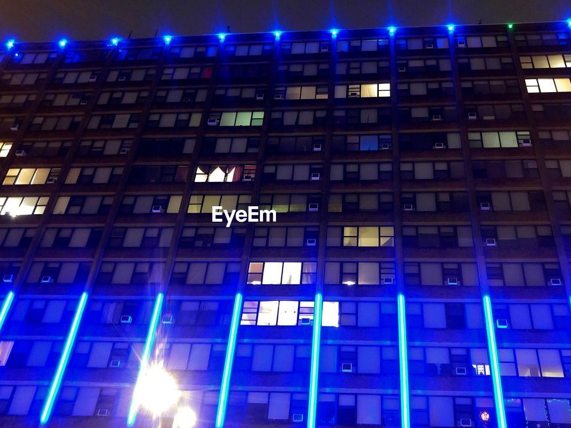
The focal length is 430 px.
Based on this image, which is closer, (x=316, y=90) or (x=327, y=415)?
(x=327, y=415)

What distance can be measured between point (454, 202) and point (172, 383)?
2317 centimetres

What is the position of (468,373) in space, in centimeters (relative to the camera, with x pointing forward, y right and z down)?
(2593, 1131, 983)

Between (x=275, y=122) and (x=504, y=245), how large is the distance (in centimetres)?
2055

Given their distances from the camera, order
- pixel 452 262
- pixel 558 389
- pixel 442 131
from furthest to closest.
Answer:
pixel 442 131
pixel 452 262
pixel 558 389

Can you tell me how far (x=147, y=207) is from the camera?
3478cm

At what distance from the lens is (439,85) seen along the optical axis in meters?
36.7

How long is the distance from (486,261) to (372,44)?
22866mm

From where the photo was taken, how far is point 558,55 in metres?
36.4

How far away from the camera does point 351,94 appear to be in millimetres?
37495

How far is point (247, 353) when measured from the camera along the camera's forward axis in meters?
28.5

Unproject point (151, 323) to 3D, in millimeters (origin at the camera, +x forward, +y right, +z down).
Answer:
(29564, -8958, 7357)

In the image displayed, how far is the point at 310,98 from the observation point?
37779 millimetres

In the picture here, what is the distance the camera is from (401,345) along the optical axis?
2659 centimetres

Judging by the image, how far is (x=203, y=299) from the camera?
30464mm

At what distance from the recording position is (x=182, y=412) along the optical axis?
26996 mm

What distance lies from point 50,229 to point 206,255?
13.0 meters

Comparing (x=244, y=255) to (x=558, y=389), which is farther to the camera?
(x=244, y=255)

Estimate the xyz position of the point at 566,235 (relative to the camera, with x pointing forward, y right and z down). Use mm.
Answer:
(28778, 19555, 1468)

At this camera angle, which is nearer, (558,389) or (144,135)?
(558,389)

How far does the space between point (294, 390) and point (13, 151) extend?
31790 mm

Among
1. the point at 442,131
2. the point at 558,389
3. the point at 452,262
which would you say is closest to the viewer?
the point at 558,389

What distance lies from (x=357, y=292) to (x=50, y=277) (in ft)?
74.1
